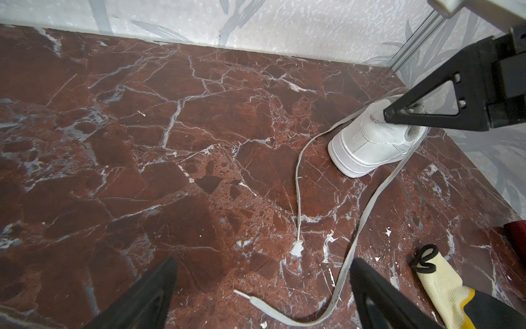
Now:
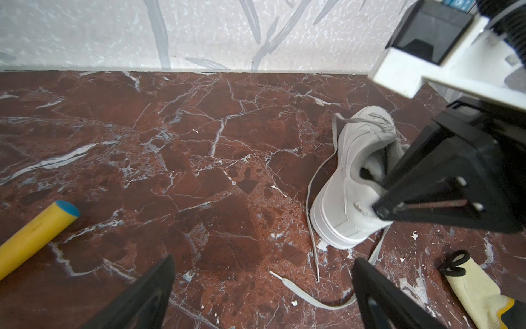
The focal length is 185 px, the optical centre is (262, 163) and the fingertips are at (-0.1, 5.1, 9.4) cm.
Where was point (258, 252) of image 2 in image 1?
[220, 266]
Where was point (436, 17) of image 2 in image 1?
out of view
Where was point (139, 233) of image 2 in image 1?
[48, 256]
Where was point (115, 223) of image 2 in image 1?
[7, 244]
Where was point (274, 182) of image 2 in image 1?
[242, 179]
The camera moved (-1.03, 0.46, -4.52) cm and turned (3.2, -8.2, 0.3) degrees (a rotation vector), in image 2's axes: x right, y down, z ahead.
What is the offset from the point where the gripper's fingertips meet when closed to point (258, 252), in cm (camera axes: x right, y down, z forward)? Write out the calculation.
In image 1: (220, 266)
Lens distortion: small
Without the rotation = (220, 266) rotated by (-3.2, 8.2, -0.3) degrees = (247, 278)
Disparity in y = 278 - 252 = 26 px
Pixels from centre = 278 - 163 = 115 px
Depth = (focal length · move down - pixels from centre · move ahead) / disparity = (185 · 0.46 - 115 · (-4.52)) / 26 = (85.1 - (-519.8)) / 26 = 604.9 / 26 = 23.3 cm
Right of the camera ≈ -0.5 cm
Down from the camera ≈ 10.4 cm
From the fingertips = (right, down, depth) - fingertips = (-0.5, 10.4, 23.3) - (-0.1, 5.1, 9.4) = (-0.4, 5.3, 13.9) cm
Would closing now pinch that exact spot? no
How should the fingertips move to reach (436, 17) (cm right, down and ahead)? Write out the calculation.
In image 1: out of view, so can't triangulate
Depth ≈ 10.2 cm
Right of the camera ≈ 9.7 cm
Down from the camera ≈ -7.5 cm
From the fingertips = (right, down, depth) - fingertips = (9.7, -7.5, 10.2) - (-0.1, 5.1, 9.4) = (9.8, -12.6, 0.8) cm
Would closing now pinch that exact spot? no
